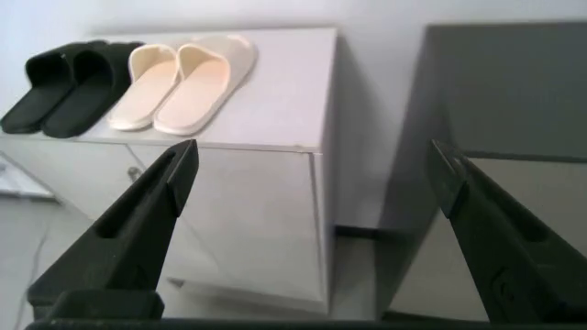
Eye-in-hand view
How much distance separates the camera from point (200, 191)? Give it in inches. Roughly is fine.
17 in
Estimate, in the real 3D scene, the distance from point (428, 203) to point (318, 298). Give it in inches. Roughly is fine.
18 in
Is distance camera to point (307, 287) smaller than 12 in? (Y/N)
N
